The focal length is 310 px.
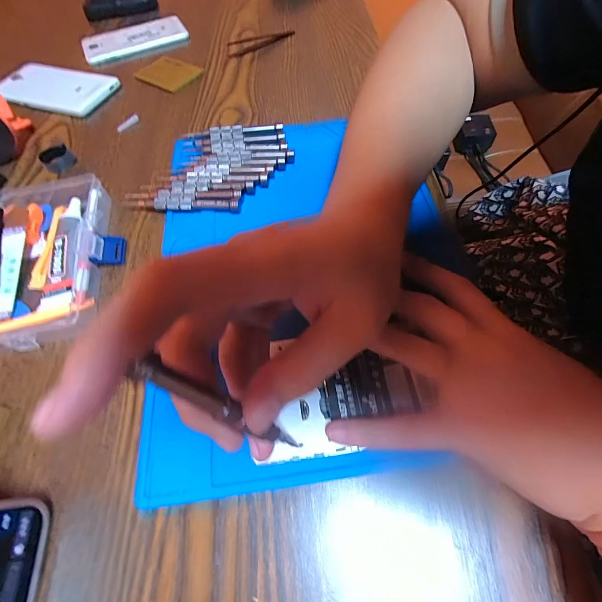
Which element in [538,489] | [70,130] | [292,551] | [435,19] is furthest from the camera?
[70,130]

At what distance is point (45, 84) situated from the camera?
0.38 meters

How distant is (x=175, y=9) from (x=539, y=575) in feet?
3.50

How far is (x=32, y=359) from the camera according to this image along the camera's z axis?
0.716 ft

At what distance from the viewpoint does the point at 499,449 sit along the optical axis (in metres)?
0.14

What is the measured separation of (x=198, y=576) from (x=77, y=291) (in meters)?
0.20

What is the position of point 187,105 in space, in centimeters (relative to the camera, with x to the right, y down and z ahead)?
(-13.4, -23.1, 36.3)

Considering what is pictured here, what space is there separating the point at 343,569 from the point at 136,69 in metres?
0.56

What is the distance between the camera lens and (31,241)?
262mm

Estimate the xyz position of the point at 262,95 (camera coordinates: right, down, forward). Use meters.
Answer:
(-0.045, -0.241, 0.359)

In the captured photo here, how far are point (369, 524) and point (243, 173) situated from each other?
27.8 centimetres

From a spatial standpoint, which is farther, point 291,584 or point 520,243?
point 520,243

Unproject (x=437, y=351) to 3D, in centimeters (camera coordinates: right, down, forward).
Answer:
(7.5, 2.7, 16.9)

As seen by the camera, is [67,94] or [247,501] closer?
[247,501]

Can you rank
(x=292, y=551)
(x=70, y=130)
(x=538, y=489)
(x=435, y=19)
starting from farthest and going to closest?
(x=70, y=130)
(x=435, y=19)
(x=292, y=551)
(x=538, y=489)

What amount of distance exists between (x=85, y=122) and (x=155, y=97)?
0.278ft

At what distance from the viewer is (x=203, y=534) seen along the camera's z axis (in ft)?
0.53

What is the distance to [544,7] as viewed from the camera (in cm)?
18.8

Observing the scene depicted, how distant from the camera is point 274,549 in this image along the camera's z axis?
0.523 feet

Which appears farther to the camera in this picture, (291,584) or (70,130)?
(70,130)

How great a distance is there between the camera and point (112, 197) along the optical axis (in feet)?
0.94

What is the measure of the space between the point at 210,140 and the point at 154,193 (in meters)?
0.08

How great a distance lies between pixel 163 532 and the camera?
0.17 metres
